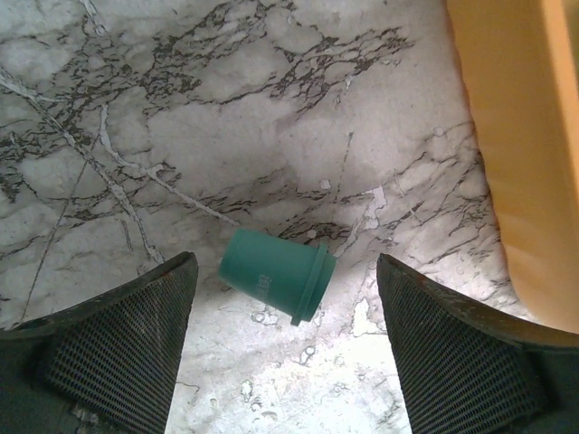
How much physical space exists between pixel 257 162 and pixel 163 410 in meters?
0.103

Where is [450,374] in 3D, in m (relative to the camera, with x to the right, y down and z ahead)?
(0.038, 0.037, 0.082)

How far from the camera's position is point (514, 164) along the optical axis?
0.134 meters

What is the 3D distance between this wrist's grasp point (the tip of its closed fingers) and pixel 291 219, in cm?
2.5

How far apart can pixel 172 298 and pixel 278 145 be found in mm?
81

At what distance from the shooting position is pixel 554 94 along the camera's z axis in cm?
10.2

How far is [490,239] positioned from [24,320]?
0.739ft

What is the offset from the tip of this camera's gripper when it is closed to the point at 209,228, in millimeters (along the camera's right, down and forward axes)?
(-30, -13, 13)

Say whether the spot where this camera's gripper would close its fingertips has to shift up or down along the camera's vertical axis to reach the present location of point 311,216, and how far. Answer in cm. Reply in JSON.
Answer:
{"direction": "up", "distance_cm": 1.9}

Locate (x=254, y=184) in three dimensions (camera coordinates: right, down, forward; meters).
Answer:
(-0.016, -0.015, 0.162)

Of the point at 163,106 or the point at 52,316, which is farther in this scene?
the point at 163,106

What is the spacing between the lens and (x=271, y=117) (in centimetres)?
15.9

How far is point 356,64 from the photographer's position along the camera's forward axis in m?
0.159

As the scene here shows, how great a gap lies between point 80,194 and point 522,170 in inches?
7.13

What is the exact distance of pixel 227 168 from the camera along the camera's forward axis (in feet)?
0.526

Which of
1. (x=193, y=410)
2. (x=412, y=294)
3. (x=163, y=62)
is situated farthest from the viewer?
(x=193, y=410)

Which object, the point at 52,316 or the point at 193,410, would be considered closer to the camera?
the point at 52,316

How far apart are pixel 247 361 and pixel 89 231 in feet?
0.314

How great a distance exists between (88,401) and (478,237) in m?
0.171

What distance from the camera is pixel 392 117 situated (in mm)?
163

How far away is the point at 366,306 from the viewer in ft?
0.569

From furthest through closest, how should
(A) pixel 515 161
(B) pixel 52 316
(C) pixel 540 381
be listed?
(A) pixel 515 161 > (B) pixel 52 316 > (C) pixel 540 381

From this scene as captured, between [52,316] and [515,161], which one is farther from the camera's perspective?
[515,161]

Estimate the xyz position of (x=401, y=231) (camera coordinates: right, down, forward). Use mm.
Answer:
(54, 7, 170)

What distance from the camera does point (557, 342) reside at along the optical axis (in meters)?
0.062

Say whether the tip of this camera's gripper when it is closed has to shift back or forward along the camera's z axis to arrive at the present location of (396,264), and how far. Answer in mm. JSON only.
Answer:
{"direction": "back", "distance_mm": 22}

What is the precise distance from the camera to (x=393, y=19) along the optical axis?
0.157 metres
